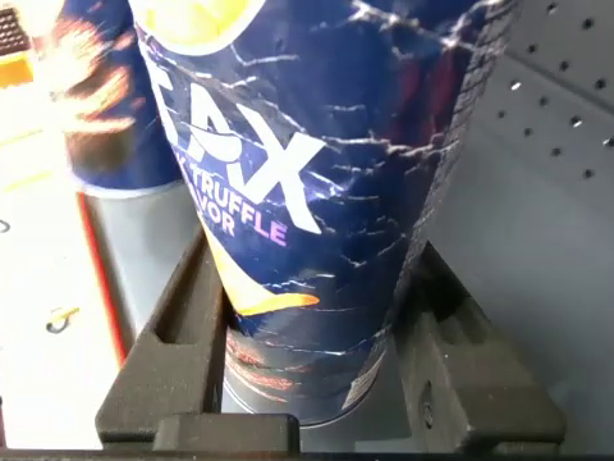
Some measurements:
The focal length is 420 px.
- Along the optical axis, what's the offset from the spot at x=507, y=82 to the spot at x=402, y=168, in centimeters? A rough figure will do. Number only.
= -25
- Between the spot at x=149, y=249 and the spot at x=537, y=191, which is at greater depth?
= spot at x=537, y=191
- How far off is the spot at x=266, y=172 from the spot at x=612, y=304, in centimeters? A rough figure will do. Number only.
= 27
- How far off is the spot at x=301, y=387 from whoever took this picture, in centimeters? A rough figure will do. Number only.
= 11
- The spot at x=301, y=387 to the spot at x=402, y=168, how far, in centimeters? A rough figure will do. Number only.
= 7
